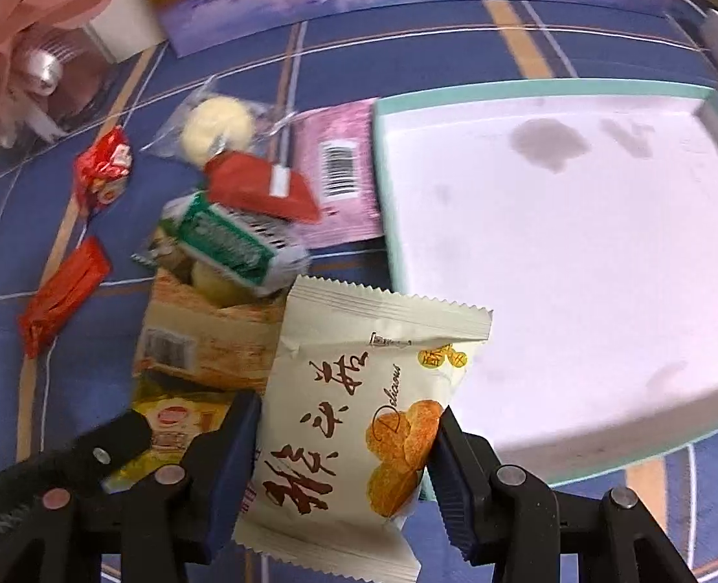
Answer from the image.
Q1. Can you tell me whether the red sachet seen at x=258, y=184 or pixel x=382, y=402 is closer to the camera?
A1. Pixel x=382, y=402

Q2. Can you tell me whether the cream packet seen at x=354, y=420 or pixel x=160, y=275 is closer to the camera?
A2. The cream packet seen at x=354, y=420

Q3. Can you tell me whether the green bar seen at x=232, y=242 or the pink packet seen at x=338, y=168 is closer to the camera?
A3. The green bar

